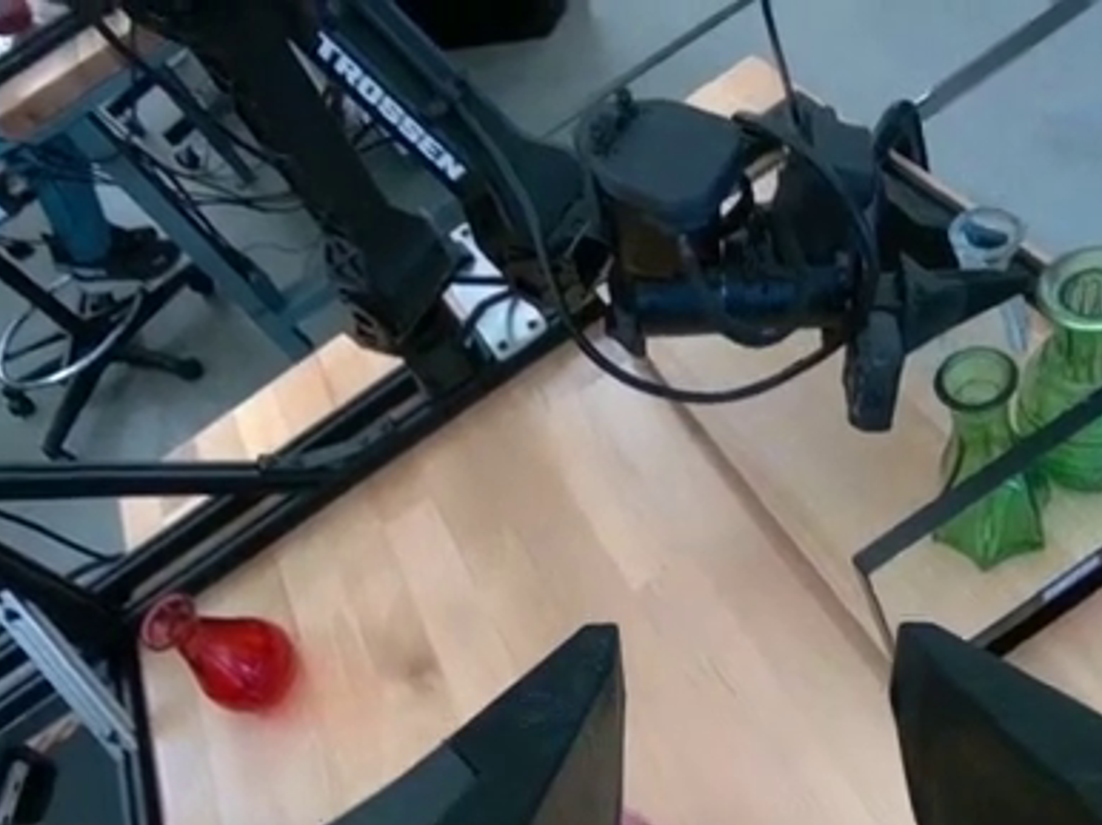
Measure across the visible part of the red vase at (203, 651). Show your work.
Actual size: about 10.5 cm
Endpoints: (142, 633), (292, 677)
Apparent size = sqrt((292 - 142)^2 + (677 - 633)^2) = 156 px
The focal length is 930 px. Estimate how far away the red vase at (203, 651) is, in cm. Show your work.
Depth = focal length * actual size / apparent size = 930 * 10.5 / 156 = 62.6 cm
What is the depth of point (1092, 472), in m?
0.474
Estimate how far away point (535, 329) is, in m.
0.773
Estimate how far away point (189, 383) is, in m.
2.470
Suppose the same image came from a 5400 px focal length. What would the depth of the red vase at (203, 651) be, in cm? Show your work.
Depth = focal length * actual size / apparent size = 5400 * 10.5 / 156 = 363.5 cm
